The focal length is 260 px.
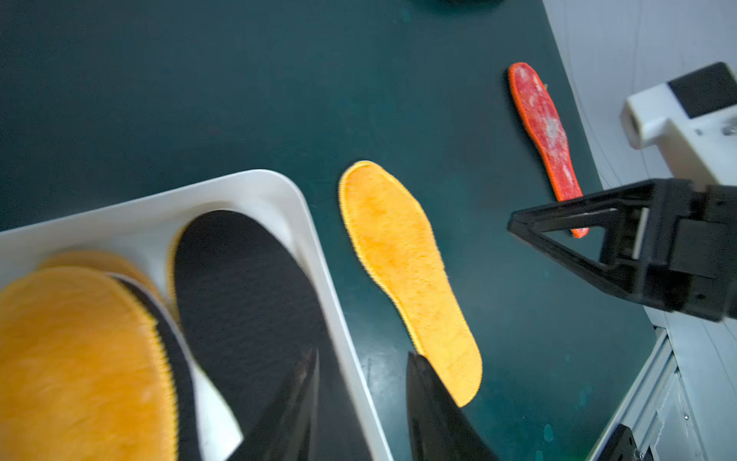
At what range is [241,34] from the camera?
0.196 metres

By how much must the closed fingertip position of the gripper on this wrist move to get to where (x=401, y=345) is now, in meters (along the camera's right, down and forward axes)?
(0.031, 0.050, 0.132)

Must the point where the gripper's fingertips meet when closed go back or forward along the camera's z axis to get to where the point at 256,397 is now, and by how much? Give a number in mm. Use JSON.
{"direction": "forward", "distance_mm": 62}

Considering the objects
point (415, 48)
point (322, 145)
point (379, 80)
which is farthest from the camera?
point (415, 48)

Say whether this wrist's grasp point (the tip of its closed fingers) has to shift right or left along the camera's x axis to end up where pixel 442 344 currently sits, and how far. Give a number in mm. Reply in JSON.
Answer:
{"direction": "right", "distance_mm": 72}

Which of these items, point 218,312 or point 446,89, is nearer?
point 218,312

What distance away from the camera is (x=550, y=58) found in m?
0.382

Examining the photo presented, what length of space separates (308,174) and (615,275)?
21.0cm

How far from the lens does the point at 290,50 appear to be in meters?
0.211

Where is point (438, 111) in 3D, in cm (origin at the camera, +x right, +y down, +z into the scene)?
(7.7, -11.2, 27.3)

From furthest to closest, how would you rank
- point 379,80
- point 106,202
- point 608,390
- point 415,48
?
1. point 608,390
2. point 415,48
3. point 379,80
4. point 106,202

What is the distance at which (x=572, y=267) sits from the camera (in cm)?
16.7

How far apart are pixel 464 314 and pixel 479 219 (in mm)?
96

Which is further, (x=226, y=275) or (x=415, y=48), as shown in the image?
(x=415, y=48)

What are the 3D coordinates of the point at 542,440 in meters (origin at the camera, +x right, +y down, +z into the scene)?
(0.200, 0.228, 0.290)

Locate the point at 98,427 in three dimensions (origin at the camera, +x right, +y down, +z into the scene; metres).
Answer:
(-0.124, 0.088, 0.120)

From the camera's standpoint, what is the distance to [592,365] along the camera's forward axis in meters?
0.344

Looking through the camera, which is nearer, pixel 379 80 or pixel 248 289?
pixel 248 289

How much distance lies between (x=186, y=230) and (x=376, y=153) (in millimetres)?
157

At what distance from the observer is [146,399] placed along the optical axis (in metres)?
0.129

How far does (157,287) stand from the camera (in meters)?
0.153

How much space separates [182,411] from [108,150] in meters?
0.150

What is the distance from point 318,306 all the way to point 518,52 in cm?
40.0

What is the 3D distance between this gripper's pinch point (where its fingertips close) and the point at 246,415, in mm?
108

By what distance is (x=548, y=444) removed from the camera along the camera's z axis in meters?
0.293

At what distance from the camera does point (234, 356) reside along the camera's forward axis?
0.154m

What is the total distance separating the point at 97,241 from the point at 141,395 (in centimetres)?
8.3
